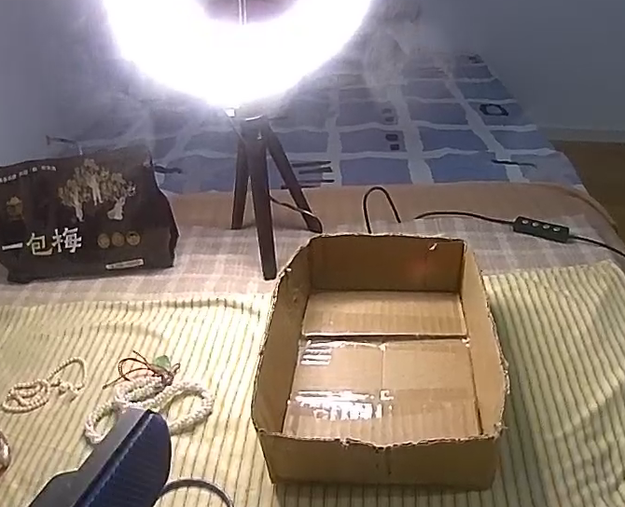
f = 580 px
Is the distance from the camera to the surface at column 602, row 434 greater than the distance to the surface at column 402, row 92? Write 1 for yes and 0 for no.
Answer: 0
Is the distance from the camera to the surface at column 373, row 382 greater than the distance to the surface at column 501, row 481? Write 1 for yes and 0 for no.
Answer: 1
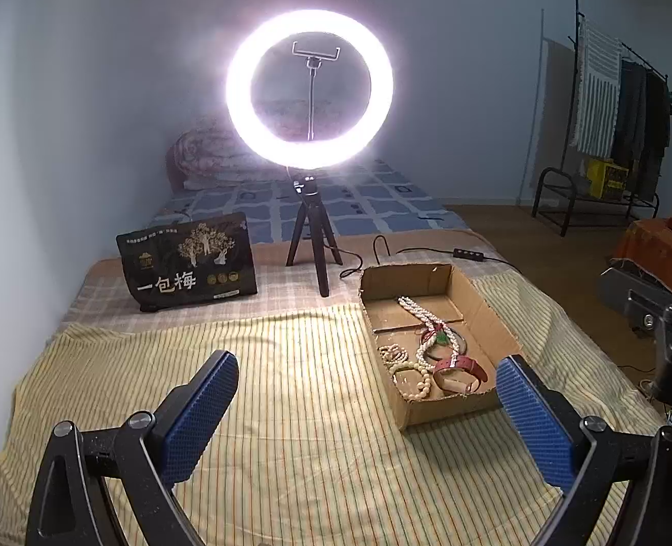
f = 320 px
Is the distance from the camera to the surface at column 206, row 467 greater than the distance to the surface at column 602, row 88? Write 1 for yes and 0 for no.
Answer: 0
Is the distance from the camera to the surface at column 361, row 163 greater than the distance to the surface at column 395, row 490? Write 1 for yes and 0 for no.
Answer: 1
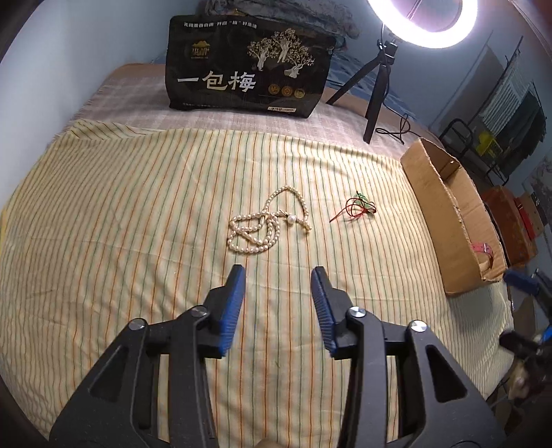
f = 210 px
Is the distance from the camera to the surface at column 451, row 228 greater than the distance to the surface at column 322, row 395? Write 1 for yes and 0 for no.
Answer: 1
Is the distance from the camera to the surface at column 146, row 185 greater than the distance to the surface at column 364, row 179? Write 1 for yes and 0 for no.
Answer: 0
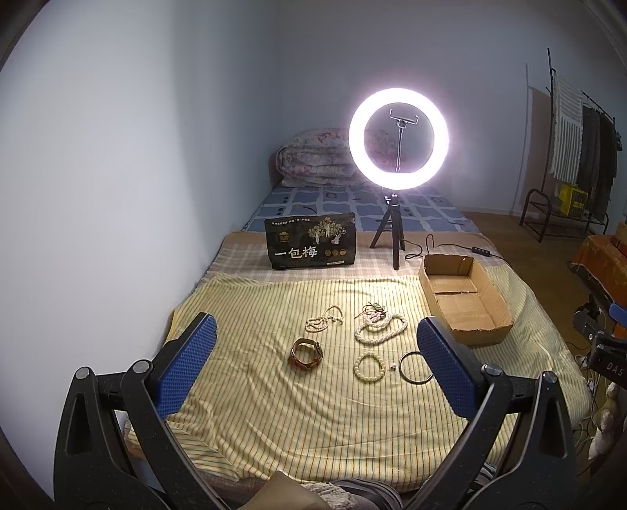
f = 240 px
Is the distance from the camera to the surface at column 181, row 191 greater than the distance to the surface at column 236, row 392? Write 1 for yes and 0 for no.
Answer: 1
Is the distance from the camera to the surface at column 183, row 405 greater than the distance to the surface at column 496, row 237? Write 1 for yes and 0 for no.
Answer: 0
